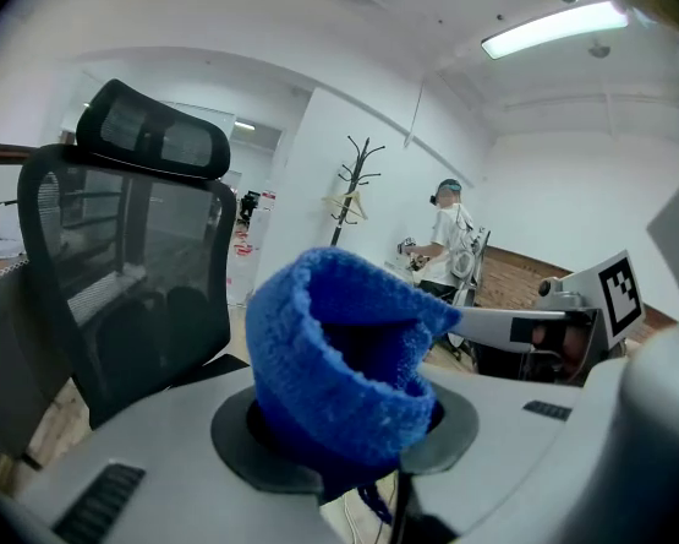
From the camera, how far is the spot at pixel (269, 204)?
~250.1 centimeters
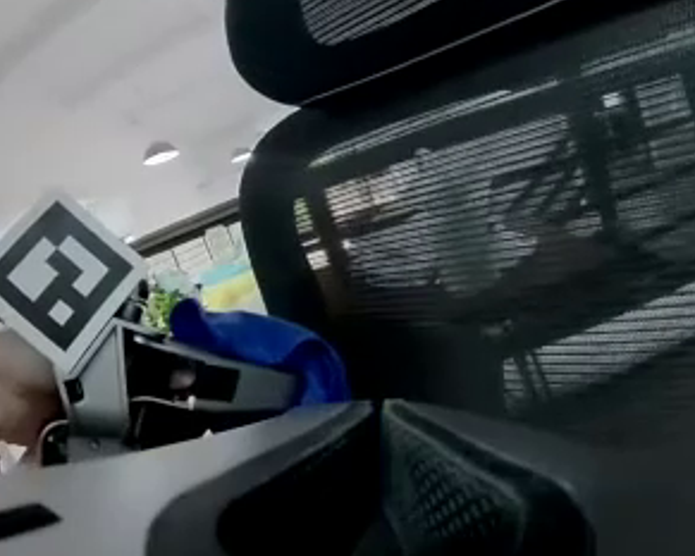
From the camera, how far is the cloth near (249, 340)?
~23.1 centimeters
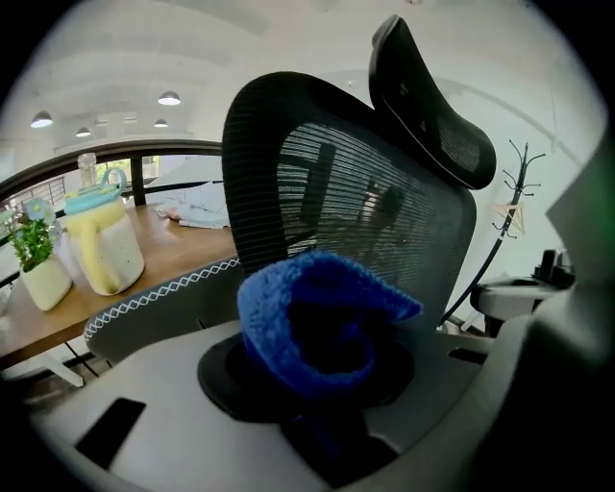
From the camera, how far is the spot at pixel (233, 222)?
~8.8 centimeters
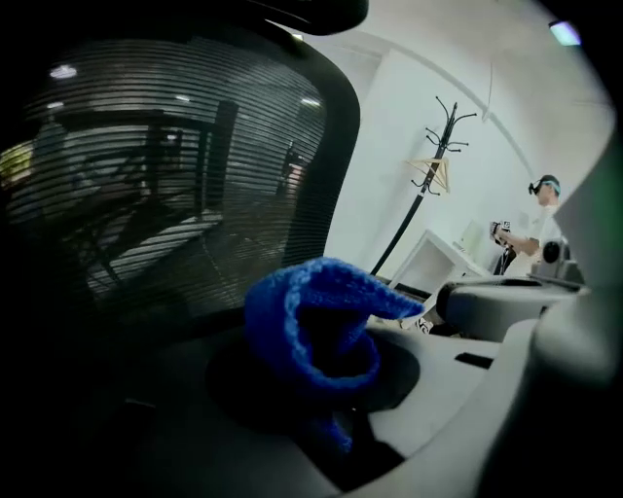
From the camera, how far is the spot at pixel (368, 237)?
~131.2 centimeters
